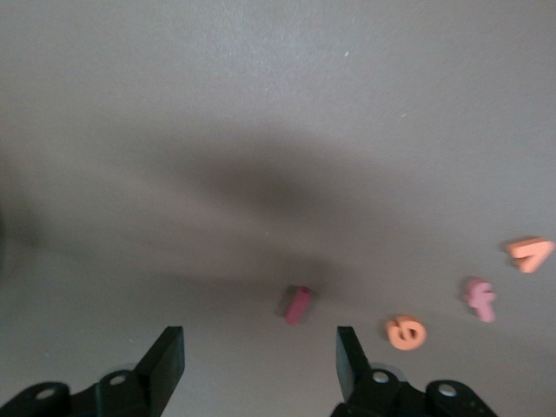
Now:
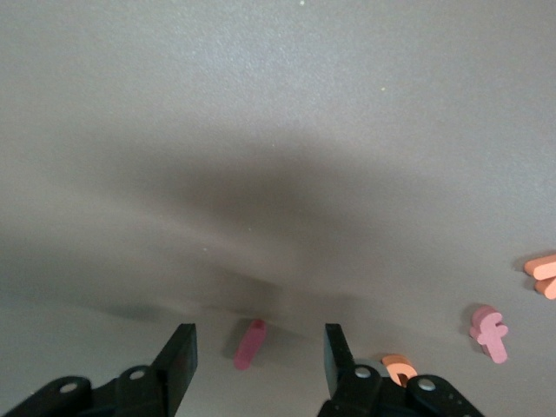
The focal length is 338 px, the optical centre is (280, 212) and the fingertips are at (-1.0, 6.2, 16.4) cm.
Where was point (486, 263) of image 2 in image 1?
[477, 245]
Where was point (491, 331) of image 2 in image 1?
[481, 297]
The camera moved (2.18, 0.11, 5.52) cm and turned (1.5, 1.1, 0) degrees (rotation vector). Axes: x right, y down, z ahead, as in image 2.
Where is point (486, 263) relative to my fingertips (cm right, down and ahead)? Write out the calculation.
In image 1: (477, 245)
Lens distortion: small
With the camera's turn undone = (477, 245) rotated by (-1.5, -1.1, 0) degrees = (469, 254)
Parallax in x = 469 − 486 = -17 px
Pixels from centre = 469 − 280 = 189 px
Depth = (focal length × move right − pixels from centre × move ahead) ÷ parallax = (338 × 2.18 − 189 × 5.52) ÷ (-17) = (736.84 − 1043.28) ÷ (-17) = -306.44 ÷ (-17) = 18.0 cm
Right of the camera ≈ 11.1 cm
Down from the camera ≈ 2.7 cm
From the fingertips = (right, down, depth) − fingertips = (11.1, 2.7, 18.0) − (-1.0, 6.2, 16.4) = (12.1, -3.5, 1.6) cm
If I closed now, would that point be between the fingertips? no
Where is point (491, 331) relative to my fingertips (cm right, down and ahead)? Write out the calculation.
In image 1: (481, 297)
Lens distortion: small
With the camera's turn undone = (481, 297) rotated by (-1.5, -1.1, 0) degrees = (474, 305)
Parallax in y = 305 − 331 = -26 px
Pixels from centre = 305 − 212 = 93 px
Depth = (focal length × move down − pixels from centre × move ahead) ÷ parallax = (338 × 0.11 − 93 × 5.52) ÷ (-26) = (37.18 − 513.36) ÷ (-26) = -476.18 ÷ (-26) = 18.3 cm
Right of the camera ≈ 11.6 cm
Down from the camera ≈ 6.5 cm
From the fingertips = (right, down, depth) − fingertips = (11.6, 6.5, 18.3) − (-1.0, 6.2, 16.4) = (12.6, 0.3, 1.9) cm
If I closed now, would that point be between the fingertips? no
